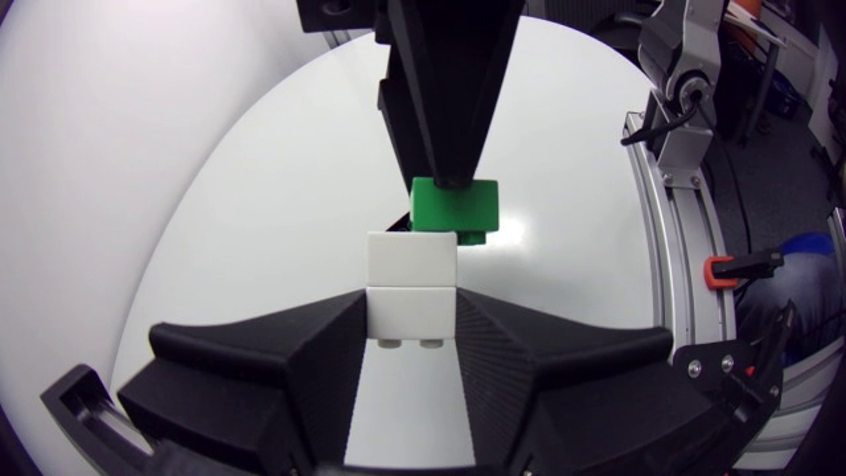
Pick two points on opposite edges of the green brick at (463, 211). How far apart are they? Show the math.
Real span ≈ 3.3 cm
Edges: (411, 210), (499, 213)
Span in pixels = √((499 - 411)² + (213 - 210)²) = 88 px
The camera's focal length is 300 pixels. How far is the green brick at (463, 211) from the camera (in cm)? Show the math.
Depth = focal length × real span / span in pixels = 300 × 3.3 / 88 = 11.2 cm
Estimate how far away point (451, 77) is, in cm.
8.6
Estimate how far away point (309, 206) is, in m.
0.40
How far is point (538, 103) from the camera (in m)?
0.38
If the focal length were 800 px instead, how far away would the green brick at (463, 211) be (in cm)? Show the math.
Depth = focal length × real span / span in pixels = 800 × 3.3 / 88 = 30.0 cm
